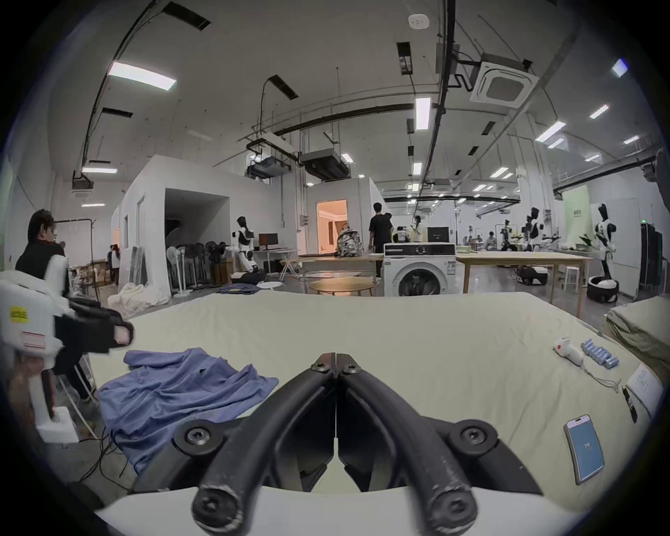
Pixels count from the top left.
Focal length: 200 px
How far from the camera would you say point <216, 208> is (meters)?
4.88 m.
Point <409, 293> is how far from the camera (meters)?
1.58 m.
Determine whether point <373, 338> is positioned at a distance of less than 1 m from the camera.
Yes.
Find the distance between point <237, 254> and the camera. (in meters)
4.04 m.
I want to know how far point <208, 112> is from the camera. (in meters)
3.99 m.
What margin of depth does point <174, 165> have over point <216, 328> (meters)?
2.43 m.
